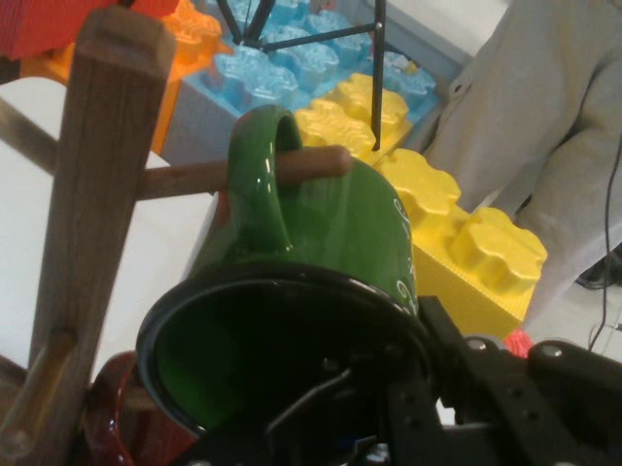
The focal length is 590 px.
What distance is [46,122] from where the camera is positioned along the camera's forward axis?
54.6 cm

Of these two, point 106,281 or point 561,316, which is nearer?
point 106,281

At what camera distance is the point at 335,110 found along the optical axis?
0.937m

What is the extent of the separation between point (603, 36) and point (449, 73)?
476mm

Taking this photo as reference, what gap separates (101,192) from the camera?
173 mm

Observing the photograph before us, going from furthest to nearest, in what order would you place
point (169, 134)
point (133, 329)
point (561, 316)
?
point (561, 316)
point (169, 134)
point (133, 329)

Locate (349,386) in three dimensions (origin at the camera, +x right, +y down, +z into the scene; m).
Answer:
(0.008, 0.034, 0.129)

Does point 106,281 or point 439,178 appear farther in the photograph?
point 439,178

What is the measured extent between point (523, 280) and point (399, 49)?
0.632 meters

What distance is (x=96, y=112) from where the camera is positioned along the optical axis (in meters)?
0.154

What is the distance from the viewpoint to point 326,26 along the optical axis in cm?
114.1

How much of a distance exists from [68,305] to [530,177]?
92.2cm

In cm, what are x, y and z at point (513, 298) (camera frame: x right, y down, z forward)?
(28.3, 9.4, 82.9)

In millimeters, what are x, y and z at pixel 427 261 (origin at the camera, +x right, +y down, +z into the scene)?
(163, 42, 834)

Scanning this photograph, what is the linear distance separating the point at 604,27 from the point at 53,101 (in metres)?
0.658

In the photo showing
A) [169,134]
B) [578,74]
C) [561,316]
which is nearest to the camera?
[578,74]

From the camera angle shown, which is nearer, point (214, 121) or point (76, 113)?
point (76, 113)

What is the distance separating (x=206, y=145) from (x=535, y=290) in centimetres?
60.3

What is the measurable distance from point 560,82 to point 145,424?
2.530 ft

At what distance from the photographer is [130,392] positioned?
0.802ft

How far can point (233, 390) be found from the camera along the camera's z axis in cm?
18.1

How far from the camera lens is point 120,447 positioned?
0.238 metres

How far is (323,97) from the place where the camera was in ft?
3.288
